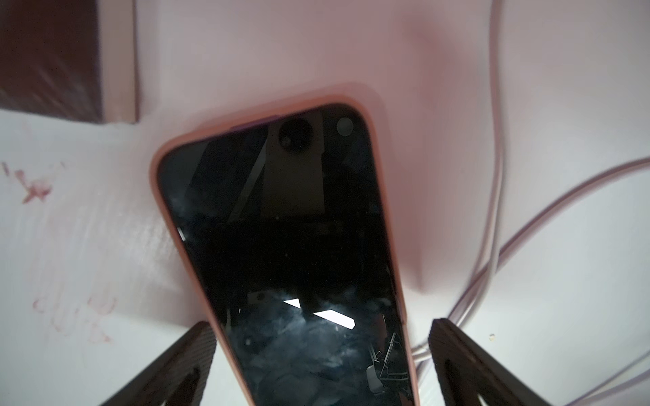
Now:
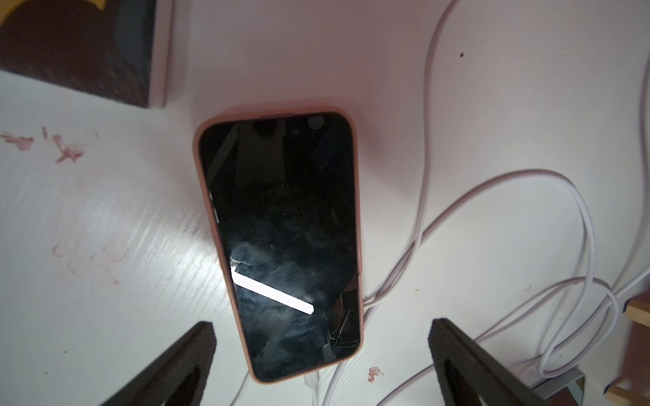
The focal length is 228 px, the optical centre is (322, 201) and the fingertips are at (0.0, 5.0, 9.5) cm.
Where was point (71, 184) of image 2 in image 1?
[42, 227]
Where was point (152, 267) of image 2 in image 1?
[146, 319]
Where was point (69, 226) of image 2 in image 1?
[48, 277]
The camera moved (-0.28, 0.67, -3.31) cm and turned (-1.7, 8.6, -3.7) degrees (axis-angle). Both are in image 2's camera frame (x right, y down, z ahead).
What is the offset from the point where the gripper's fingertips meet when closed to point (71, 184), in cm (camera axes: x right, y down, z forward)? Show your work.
Match in image 1: (42, 227)
Lens distortion: small
Without the rotation = (42, 227) rotated by (1.7, -8.6, 3.7) degrees = (-65, 202)
Shift in x = -65 − 71 = -136 px
Pixels from centre = -65 − 322 = -387 px
Depth = (focal length × move right − pixels from centre × move ahead) ÷ shift = (228 × (-0.28) − (-387) × (-3.31)) ÷ (-136) = (-63.84 − 1280.97) ÷ (-136) = -1344.81 ÷ (-136) = 9.9 cm
Right of the camera = (x − centre x) × depth ÷ focal length = (71 − 322) × 9.9 ÷ 228 = -10.9 cm
Down from the camera = (y − centre y) × depth ÷ focal length = (184 − 201) × 9.9 ÷ 228 = -0.7 cm
From the fingertips = (right, down, depth) − fingertips = (-10.9, -0.7, 9.9) − (0.0, 5.0, 9.5) = (-10.9, -5.7, 0.4) cm
Is that point where the fingertips would close? no
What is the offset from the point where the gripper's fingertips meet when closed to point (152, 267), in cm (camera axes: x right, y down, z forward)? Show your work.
Match in image 1: (146, 319)
Lens distortion: small
Without the rotation = (146, 319) rotated by (1.7, -8.6, 3.7) degrees = (79, 313)
Shift in x = 79 − 152 = -73 px
Pixels from centre = 79 − 322 = -243 px
Depth = (focal length × move right − pixels from centre × move ahead) ÷ shift = (228 × (-0.28) − (-243) × (-3.31)) ÷ (-73) = (-63.84 − 804.33) ÷ (-73) = -868.17 ÷ (-73) = 11.9 cm
Right of the camera ≈ -8.9 cm
Down from the camera ≈ 3.2 cm
From the fingertips = (right, down, depth) − fingertips = (-8.9, 3.2, 11.9) − (0.0, 5.0, 9.5) = (-8.9, -1.8, 2.4) cm
Is that point where the fingertips would close? no
